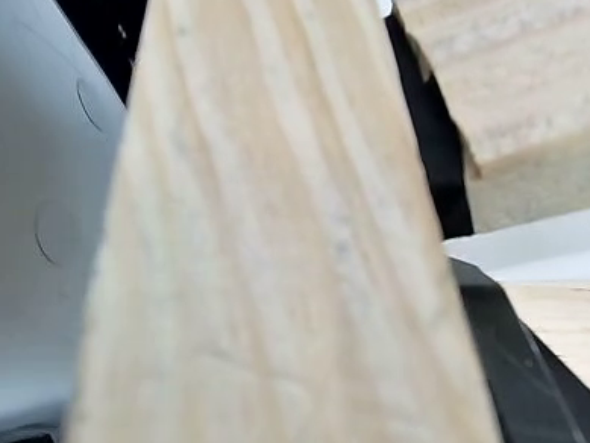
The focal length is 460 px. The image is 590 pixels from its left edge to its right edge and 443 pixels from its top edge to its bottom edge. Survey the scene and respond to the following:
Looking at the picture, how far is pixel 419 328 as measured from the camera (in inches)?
2.01

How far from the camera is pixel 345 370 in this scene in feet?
0.162

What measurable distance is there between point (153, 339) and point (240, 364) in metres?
0.011

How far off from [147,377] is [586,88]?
63 millimetres

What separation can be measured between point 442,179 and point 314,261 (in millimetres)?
20

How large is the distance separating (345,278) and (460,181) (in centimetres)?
2.0

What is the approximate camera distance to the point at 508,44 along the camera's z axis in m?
0.060

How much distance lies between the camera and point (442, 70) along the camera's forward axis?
0.062m

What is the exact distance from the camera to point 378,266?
2.11 inches

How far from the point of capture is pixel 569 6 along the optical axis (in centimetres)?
5.9

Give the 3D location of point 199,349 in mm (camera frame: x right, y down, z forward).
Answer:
(-11, 14, 53)

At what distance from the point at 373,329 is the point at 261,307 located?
1.3 centimetres

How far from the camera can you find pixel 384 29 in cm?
6.3

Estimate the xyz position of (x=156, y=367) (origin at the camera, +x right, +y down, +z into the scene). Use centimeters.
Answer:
(-1.5, 1.6, 5.3)

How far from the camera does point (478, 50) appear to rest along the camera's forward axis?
0.200 ft

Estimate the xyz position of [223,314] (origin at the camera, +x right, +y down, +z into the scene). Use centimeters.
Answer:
(-0.8, 1.1, 5.4)

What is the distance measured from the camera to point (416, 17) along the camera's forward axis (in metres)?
0.067
